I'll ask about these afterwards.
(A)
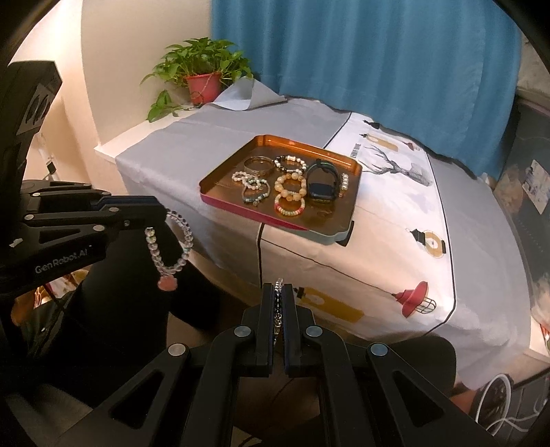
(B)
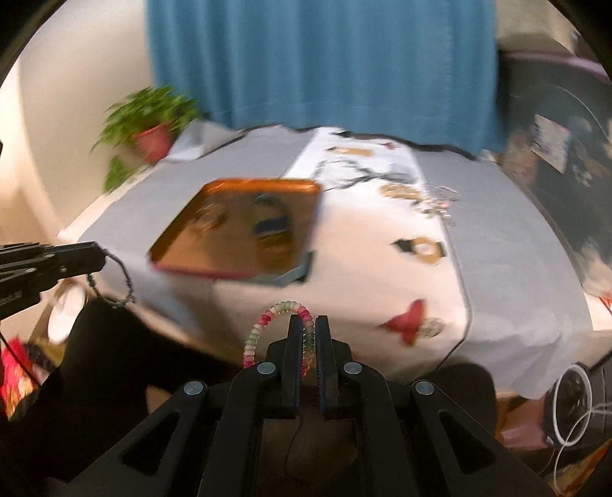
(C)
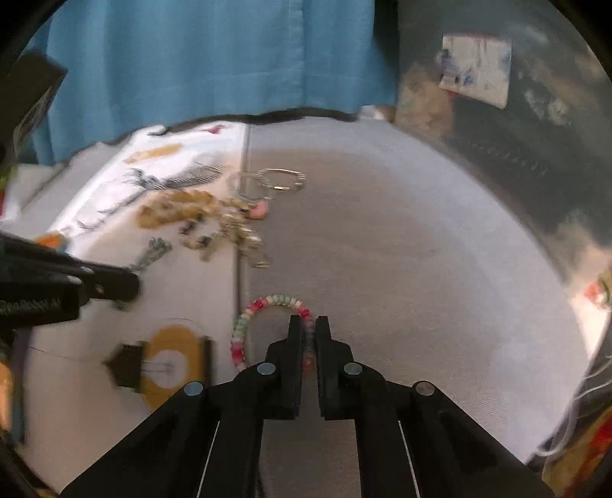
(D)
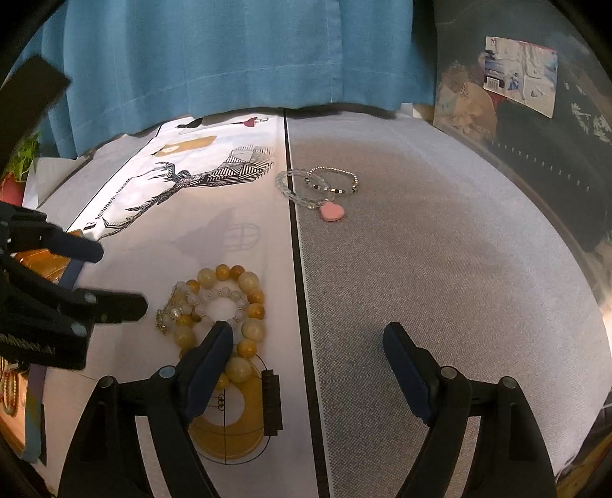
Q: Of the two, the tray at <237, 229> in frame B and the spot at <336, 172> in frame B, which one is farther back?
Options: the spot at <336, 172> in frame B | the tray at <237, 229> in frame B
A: the spot at <336, 172> in frame B
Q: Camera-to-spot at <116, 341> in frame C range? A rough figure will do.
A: 4 inches
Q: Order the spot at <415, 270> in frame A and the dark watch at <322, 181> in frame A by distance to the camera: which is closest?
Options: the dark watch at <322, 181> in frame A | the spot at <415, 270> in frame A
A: the spot at <415, 270> in frame A
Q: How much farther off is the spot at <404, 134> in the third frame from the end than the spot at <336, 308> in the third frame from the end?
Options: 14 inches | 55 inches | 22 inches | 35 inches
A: 14 inches
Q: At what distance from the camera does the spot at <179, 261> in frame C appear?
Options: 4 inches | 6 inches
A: 6 inches
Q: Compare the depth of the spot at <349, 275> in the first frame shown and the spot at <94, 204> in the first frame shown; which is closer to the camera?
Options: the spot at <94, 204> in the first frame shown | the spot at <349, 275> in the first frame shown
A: the spot at <94, 204> in the first frame shown
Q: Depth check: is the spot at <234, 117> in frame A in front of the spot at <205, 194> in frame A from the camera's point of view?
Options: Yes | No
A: No
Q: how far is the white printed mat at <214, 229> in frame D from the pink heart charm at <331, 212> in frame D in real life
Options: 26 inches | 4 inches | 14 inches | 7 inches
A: 4 inches
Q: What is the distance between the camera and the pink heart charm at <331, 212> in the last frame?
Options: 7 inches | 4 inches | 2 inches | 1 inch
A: 7 inches
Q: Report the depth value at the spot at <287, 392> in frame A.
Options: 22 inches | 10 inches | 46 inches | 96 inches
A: 22 inches
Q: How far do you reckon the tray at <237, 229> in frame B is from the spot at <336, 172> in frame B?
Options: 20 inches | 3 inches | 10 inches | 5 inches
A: 10 inches
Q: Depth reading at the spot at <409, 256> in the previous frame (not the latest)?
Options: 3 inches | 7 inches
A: 7 inches
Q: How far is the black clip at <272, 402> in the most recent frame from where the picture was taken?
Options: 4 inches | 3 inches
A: 4 inches
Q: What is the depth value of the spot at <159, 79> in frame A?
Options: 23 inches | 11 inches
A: 23 inches
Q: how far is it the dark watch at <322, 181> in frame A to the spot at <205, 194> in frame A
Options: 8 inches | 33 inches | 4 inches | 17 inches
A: 8 inches
